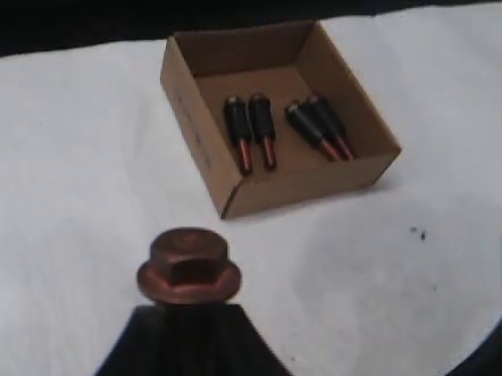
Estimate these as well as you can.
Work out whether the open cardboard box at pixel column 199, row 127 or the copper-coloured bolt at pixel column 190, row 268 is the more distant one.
The open cardboard box.
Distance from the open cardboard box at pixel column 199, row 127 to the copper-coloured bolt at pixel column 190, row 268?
33.1cm.
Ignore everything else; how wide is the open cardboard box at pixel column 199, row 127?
15.2cm.
